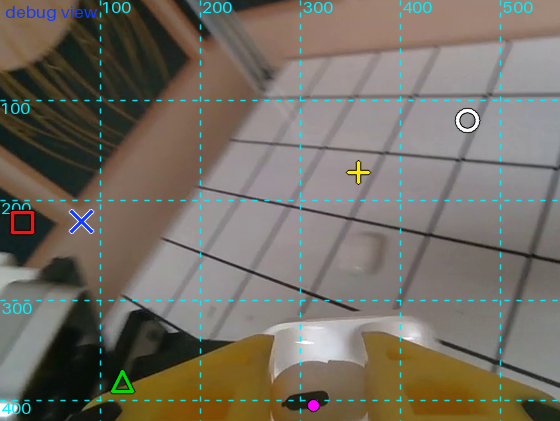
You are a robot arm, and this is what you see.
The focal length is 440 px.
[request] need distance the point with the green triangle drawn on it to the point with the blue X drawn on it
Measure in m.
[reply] Approximately 0.561 meters.
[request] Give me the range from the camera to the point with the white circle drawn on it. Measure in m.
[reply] Approximately 0.503 meters.
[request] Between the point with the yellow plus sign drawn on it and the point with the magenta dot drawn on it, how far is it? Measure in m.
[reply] Approximately 0.482 meters.
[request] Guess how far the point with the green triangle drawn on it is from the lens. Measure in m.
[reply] Approximately 0.177 meters.
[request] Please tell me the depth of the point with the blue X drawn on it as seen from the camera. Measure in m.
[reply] Approximately 0.683 meters.
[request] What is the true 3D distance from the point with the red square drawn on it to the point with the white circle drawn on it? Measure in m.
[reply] Approximately 0.603 meters.
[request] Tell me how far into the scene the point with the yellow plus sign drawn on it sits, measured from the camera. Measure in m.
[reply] Approximately 0.552 meters.
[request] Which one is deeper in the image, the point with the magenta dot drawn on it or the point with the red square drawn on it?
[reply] The point with the red square drawn on it.
